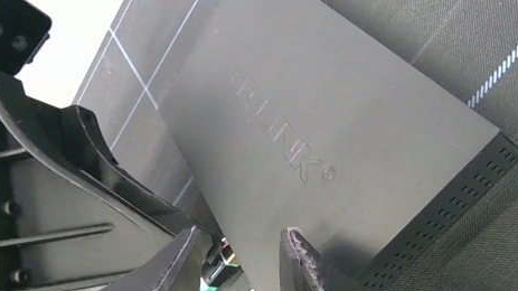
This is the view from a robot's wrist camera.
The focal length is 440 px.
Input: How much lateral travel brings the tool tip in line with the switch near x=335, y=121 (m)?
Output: 0.034 right
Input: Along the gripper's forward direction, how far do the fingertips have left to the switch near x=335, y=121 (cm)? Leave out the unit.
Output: 3.7
